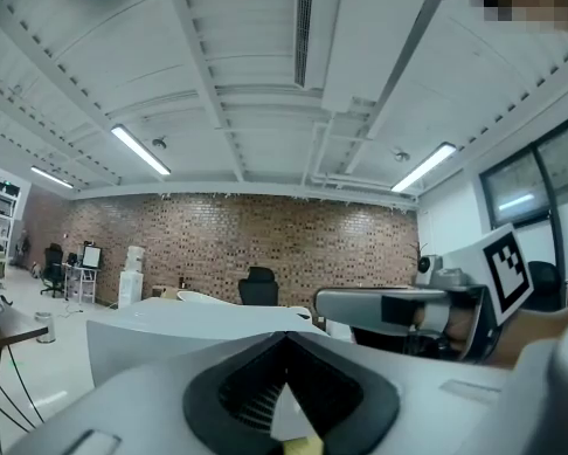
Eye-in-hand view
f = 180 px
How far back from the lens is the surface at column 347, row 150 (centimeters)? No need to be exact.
243 cm.

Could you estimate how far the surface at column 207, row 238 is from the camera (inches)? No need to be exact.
115 in.

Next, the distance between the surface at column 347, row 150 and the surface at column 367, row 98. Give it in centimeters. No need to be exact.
114 cm.

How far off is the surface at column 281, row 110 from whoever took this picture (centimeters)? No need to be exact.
194 cm.

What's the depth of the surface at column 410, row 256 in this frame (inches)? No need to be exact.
109 in.

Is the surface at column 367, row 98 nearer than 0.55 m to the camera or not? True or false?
False.

